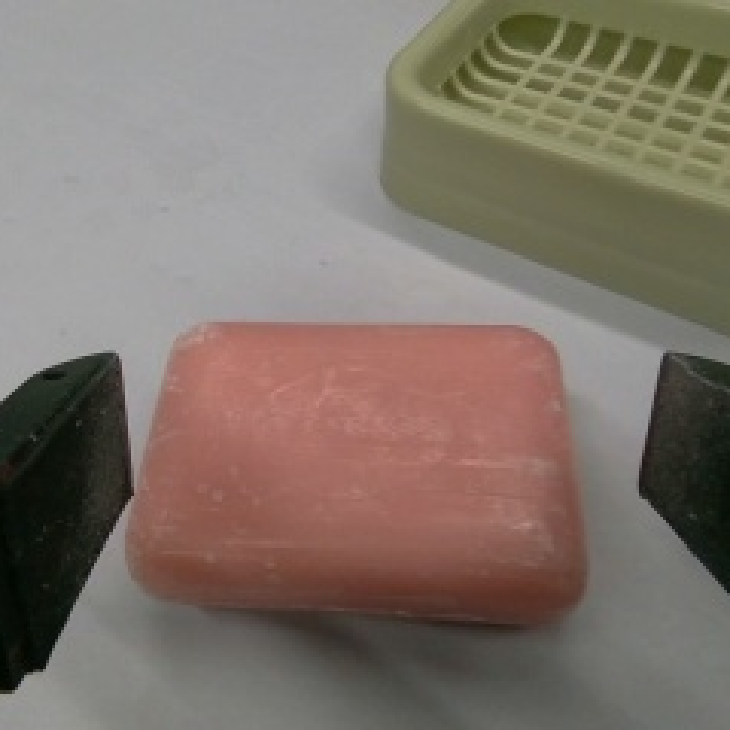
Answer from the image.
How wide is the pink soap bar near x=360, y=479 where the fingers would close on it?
5.2 cm
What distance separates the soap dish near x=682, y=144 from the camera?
17.0 cm
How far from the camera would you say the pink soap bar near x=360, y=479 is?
11.1 cm
